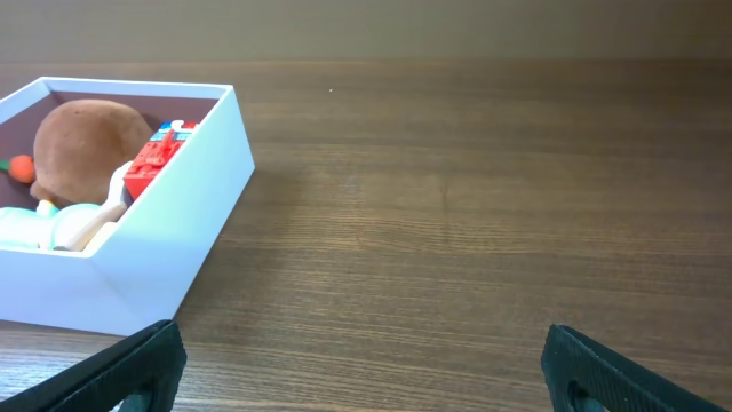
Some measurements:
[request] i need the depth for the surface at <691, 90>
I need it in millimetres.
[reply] 494
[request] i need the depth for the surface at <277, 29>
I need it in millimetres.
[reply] 564
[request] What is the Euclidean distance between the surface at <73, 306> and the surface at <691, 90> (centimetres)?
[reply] 71.0
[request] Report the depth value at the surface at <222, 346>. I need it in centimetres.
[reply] 24.6
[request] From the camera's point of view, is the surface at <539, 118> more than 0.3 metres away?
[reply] yes
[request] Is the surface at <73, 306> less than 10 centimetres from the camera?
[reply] no
